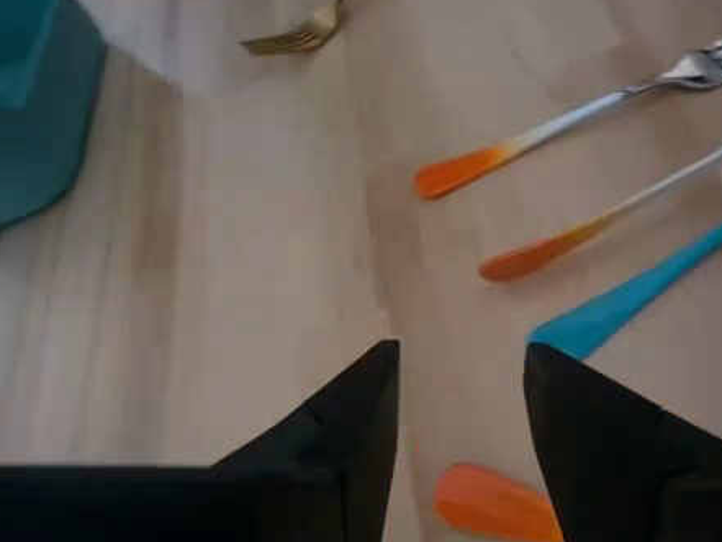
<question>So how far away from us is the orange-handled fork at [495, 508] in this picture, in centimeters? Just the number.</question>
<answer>17.0</answer>
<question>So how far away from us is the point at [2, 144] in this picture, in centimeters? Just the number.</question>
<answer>32.2</answer>
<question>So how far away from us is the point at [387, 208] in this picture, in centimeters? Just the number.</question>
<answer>24.7</answer>
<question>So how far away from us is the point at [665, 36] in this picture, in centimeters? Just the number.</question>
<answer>22.3</answer>
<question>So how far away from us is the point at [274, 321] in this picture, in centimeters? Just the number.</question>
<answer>24.7</answer>
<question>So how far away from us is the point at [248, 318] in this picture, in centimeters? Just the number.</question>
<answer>25.4</answer>
